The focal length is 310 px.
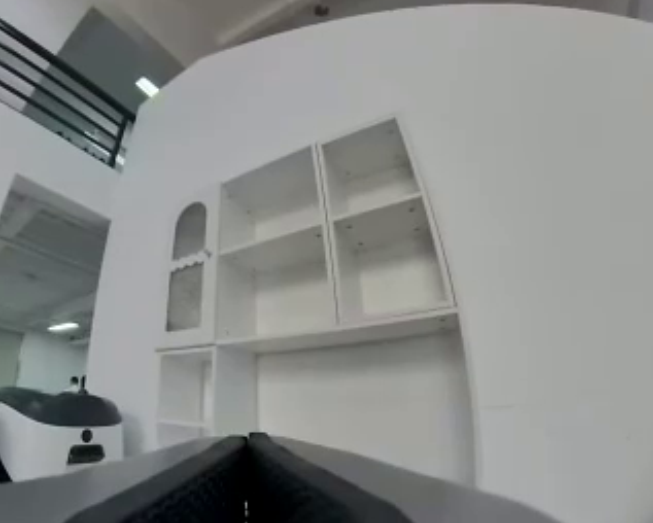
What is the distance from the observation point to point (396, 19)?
1449 mm

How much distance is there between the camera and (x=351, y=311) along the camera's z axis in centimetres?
85.6

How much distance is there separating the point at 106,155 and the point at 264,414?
2.46 meters

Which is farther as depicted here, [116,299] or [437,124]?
[116,299]

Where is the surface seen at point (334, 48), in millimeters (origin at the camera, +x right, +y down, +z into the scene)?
(89, -1146, 1536)

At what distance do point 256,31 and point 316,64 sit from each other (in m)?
3.67

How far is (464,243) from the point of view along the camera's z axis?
0.94 meters

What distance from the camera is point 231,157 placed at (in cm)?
150.2

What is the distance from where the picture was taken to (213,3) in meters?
3.68

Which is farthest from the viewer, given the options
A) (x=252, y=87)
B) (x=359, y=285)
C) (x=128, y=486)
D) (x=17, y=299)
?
(x=17, y=299)

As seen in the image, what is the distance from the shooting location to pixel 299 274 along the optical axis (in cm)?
113.4

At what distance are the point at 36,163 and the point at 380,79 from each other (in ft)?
6.81

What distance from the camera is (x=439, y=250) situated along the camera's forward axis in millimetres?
758

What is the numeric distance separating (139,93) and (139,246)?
3.04 meters

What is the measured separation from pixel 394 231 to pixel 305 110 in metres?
0.82

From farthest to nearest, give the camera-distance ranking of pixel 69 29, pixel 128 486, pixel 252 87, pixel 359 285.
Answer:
pixel 69 29, pixel 252 87, pixel 359 285, pixel 128 486

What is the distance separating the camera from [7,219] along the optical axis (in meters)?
1.61

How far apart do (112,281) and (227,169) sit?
99.5 cm

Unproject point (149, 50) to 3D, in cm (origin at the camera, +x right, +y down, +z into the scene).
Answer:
(-195.9, -258.9, 292.3)

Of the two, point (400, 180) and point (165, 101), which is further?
point (165, 101)

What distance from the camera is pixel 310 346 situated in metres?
0.99

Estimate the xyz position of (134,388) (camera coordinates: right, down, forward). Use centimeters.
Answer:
(-89.1, 61.0, 121.7)
